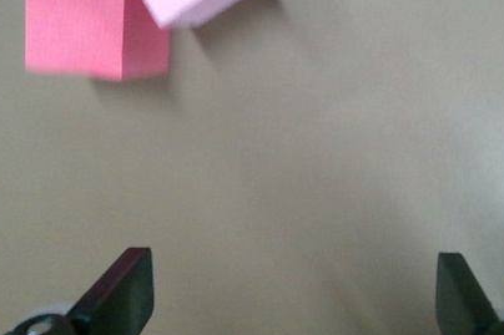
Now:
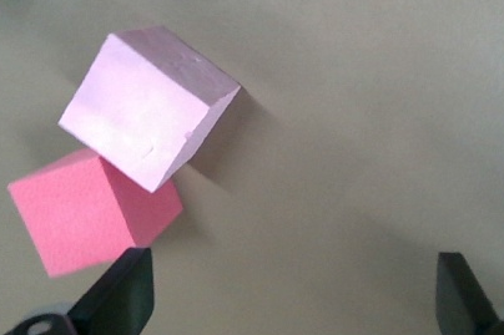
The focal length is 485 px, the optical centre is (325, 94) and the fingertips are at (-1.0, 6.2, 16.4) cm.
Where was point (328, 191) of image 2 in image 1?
[309, 104]
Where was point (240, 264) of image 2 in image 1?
[197, 141]
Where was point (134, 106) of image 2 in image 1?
out of view
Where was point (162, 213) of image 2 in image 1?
[152, 58]
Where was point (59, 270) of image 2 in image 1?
[36, 66]
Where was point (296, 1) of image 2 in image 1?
out of view
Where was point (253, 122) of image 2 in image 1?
[268, 16]
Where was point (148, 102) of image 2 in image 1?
out of view
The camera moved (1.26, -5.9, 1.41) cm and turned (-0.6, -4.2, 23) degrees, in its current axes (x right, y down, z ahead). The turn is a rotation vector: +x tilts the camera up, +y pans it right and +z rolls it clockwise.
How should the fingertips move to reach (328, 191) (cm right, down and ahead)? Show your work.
Match in image 1: (309, 104)
Lens distortion: small
Without the rotation = (309, 104) rotated by (0.6, 4.2, -23) degrees = (348, 97)
Shift in y = 97 − 191 = -94 px
Pixels from centre = 97 − 94 = 3 px
Depth = (focal length × move down − pixels from centre × move ahead) ÷ shift = (485 × (-5.9) − 3 × 1.41) ÷ (-94) = (-2861.5 − 4.23) ÷ (-94) = -2865.73 ÷ (-94) = 30.5 cm
Right of the camera = (x − centre x) × depth ÷ focal length = (328 − 325) × 30.5 ÷ 485 = 0.2 cm
Down from the camera = (y − centre y) × depth ÷ focal length = (191 − 94) × 30.5 ÷ 485 = 6.1 cm
Offset = (right, down, depth) − fingertips = (0.2, 6.1, 30.5) − (-1.0, 6.2, 16.4) = (1.2, -0.1, 14.1) cm
Between the fingers? no
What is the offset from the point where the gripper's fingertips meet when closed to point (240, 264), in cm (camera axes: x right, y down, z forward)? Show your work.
Match in image 1: (197, 141)
Lens distortion: small
Without the rotation = (197, 141) rotated by (0.6, 4.2, -23) degrees = (260, 174)
Shift in y = 174 − 264 = -90 px
Pixels from centre = 174 − 94 = 80 px
Depth = (focal length × move down − pixels from centre × move ahead) ÷ shift = (485 × (-5.9) − 80 × 1.41) ÷ (-90) = (-2861.5 − 112.8) ÷ (-90) = -2974.3 ÷ (-90) = 33.0 cm
Right of the camera = (x − centre x) × depth ÷ focal length = (240 − 325) × 33.0 ÷ 485 = -5.8 cm
Down from the camera = (y − centre y) × depth ÷ focal length = (264 − 94) × 33.0 ÷ 485 = 11.6 cm
Offset = (right, down, depth) − fingertips = (-5.8, 11.6, 33.0) − (-1.0, 6.2, 16.4) = (-4.8, 5.4, 16.6) cm
Between the fingers? no
